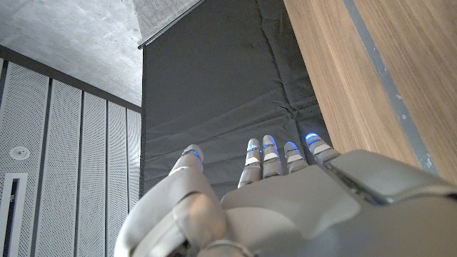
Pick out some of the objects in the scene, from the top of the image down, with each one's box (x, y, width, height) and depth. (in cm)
wooden panel: [284, 0, 134, 166]; 27.9 cm
black fabric curtain: [141, 0, 189, 198]; 73.7 cm
white perforated panel: [36, 80, 45, 177]; 107.6 cm
white perforated panel: [76, 93, 30, 164]; 124.8 cm
white perforated panel: [107, 102, 21, 154]; 160.7 cm
white perforated panel: [127, 110, 14, 100]; 201.5 cm

